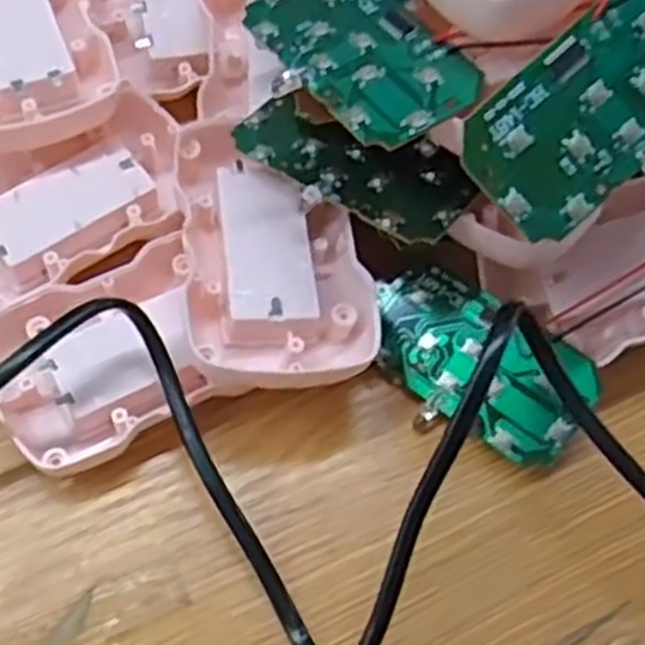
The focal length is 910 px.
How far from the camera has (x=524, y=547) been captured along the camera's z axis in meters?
0.266

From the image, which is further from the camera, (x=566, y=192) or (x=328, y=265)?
(x=328, y=265)

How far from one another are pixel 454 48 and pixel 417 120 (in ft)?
0.090

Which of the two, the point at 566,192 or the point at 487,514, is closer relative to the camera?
the point at 566,192

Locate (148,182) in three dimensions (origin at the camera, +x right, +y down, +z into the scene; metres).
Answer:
(-0.056, -0.045, 0.292)

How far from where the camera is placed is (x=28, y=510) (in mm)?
255

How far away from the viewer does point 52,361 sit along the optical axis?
26.0cm

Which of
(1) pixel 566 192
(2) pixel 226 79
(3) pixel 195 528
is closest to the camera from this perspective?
(1) pixel 566 192

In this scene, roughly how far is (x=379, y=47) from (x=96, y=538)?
156 mm

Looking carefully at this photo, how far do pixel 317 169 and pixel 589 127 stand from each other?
0.078m

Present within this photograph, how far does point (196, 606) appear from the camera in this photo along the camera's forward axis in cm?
24.5

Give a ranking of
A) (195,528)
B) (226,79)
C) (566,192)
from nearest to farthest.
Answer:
1. (566,192)
2. (195,528)
3. (226,79)

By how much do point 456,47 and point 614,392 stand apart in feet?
0.360

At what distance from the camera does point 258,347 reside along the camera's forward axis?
0.854 feet

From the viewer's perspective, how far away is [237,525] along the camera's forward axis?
24.8 centimetres

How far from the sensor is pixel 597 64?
23.1 cm

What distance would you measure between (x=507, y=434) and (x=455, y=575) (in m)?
0.044

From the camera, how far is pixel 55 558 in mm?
248

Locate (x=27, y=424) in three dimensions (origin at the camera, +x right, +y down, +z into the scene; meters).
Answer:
(-0.087, 0.030, 0.264)

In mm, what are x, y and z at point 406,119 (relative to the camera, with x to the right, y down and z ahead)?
(21, -50, 228)

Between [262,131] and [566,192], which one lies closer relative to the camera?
[566,192]

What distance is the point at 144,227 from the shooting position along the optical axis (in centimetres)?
28.3

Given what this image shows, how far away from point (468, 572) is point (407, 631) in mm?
25
